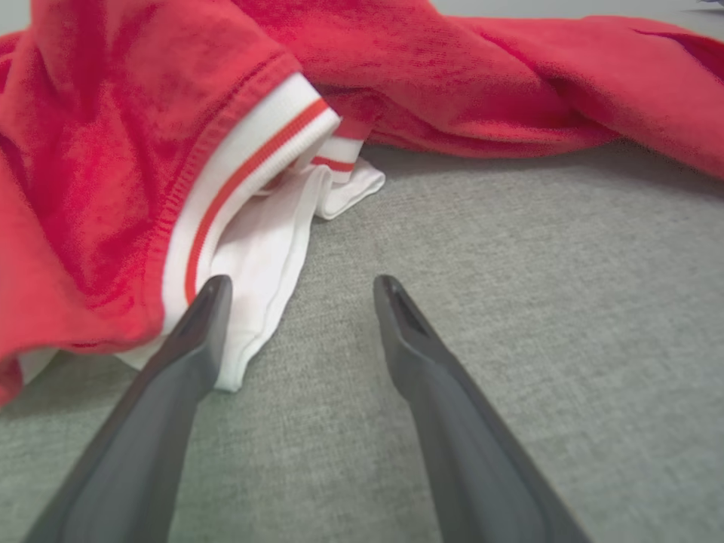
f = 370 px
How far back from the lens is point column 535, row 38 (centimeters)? Around 13 cm
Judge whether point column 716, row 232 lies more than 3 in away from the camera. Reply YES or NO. YES
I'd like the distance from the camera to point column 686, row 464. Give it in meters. Around 0.09 m
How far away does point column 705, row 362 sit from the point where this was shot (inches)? Around 4 in
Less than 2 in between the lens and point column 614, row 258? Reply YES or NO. NO
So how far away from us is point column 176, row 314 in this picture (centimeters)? Around 10 cm
